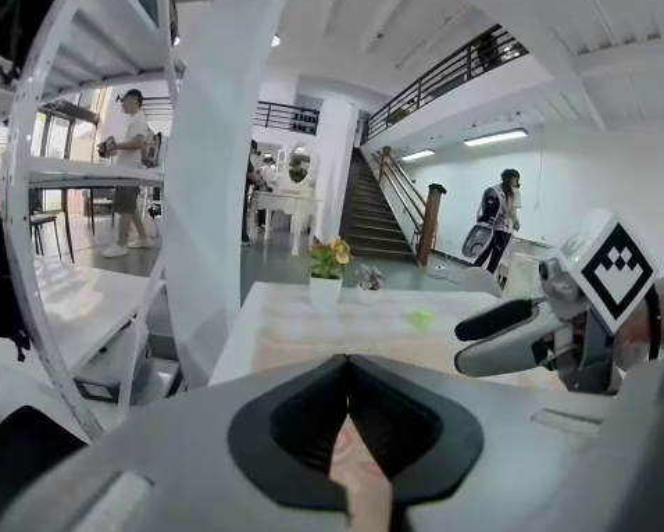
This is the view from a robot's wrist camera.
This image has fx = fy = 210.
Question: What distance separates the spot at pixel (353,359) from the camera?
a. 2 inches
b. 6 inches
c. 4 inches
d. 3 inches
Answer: c

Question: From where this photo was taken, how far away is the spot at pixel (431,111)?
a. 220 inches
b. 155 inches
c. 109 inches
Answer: c

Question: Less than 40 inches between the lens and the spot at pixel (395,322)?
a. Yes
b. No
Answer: a

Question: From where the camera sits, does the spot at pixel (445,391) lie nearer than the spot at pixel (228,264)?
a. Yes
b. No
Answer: a

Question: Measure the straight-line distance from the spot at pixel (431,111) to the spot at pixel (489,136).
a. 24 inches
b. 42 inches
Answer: b

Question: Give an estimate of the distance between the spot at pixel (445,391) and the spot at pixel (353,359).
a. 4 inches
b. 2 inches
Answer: b

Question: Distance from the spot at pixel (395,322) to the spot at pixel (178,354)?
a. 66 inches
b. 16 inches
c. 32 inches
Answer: c

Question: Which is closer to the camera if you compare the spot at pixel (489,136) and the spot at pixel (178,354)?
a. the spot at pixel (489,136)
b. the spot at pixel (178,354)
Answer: b

